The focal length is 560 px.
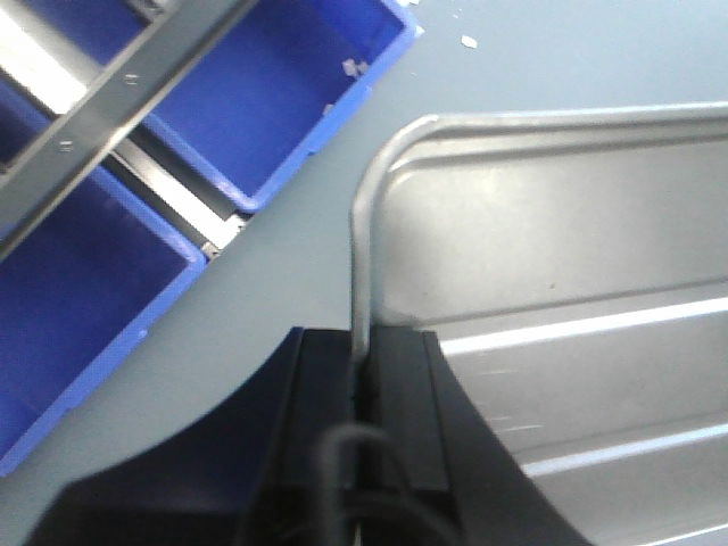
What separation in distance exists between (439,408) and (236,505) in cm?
3.9

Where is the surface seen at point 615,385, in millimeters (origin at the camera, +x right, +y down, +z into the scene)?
(90, 47, 193)

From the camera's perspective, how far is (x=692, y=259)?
0.614 feet

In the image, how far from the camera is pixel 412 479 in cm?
7.3

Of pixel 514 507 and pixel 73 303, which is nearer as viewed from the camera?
pixel 514 507

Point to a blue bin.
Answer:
(274, 92)

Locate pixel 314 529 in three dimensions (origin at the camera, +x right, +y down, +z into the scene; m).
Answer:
(-0.005, 0.036, 0.074)

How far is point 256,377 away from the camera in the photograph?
97 mm

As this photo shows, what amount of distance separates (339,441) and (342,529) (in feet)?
0.038

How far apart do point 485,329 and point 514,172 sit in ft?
0.156

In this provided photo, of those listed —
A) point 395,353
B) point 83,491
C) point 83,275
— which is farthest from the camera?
point 83,275

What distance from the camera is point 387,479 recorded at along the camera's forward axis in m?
0.077

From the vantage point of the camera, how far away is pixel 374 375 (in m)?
0.099

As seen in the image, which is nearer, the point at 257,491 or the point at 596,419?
the point at 257,491

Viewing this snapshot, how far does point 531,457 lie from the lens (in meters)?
0.186

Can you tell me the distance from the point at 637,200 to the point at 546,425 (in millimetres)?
78

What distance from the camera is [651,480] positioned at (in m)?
0.201

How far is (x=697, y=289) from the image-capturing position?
0.628 feet
